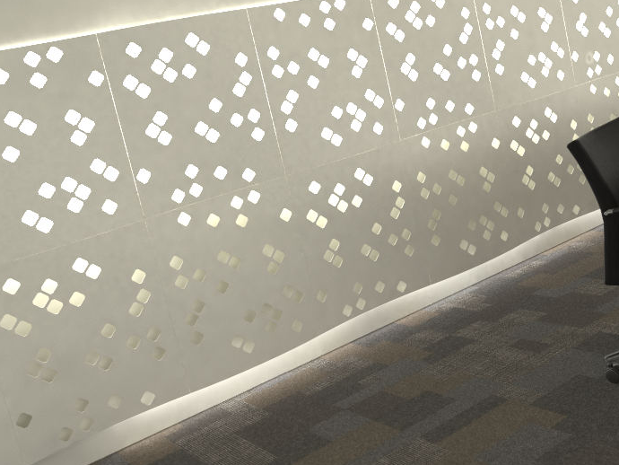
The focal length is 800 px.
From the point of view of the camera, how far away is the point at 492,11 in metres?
3.66

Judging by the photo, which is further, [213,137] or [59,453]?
[213,137]

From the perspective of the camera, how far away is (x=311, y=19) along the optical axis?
3135 mm

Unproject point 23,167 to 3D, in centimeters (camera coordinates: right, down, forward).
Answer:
(-91, -21, 254)

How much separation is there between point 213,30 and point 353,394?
1.40m

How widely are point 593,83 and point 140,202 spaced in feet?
8.36

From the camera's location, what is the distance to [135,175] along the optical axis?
275 cm

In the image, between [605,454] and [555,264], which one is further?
[555,264]

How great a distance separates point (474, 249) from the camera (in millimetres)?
3726

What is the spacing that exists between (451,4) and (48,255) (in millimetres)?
2056

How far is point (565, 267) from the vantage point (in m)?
3.65

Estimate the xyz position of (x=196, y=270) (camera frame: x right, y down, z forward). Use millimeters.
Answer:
(-416, 140, 2956)

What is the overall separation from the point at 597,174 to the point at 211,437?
1520 mm

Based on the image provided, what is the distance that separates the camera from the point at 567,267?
11.9ft

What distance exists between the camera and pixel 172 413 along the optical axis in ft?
9.61

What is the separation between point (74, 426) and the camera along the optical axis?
269 centimetres

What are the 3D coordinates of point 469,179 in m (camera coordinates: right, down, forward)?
(0.73, -0.24, 3.62)

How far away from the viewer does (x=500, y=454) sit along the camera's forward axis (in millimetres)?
2204

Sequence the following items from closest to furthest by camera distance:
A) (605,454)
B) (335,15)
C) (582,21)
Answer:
(605,454) → (335,15) → (582,21)

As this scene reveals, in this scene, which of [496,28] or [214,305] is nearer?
[214,305]

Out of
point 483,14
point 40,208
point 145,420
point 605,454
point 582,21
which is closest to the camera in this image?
point 605,454

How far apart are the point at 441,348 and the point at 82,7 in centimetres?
179

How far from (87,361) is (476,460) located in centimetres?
134
